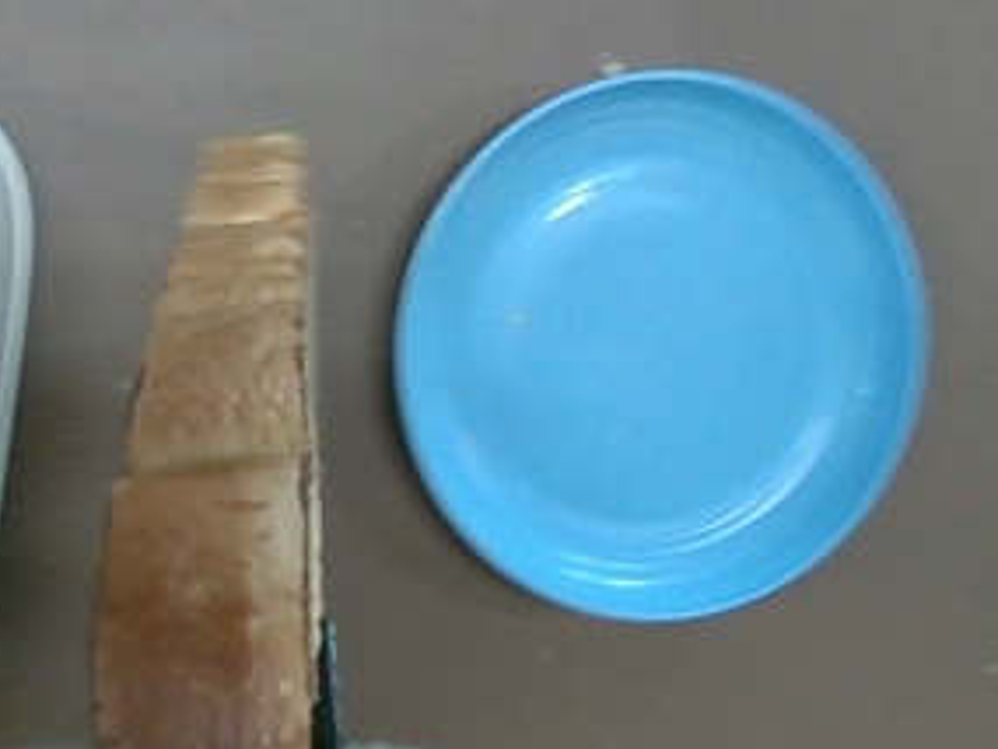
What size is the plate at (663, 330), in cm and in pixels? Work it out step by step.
True size ≈ 19.7 cm
Edges: (661, 71), (661, 617)
Size in pixels = 617 − 71 = 546 px
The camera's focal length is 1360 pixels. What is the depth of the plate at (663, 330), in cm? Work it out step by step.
Distance from the camera = focal length × true size / size in pixels = 1360 × 19.7 / 546 = 49.1 cm
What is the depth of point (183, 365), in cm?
14.4
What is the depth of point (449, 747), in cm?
49.8
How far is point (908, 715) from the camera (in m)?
0.532
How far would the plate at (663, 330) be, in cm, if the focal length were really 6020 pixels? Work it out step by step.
Distance from the camera = focal length × true size / size in pixels = 6020 × 19.7 / 546 = 217.2 cm
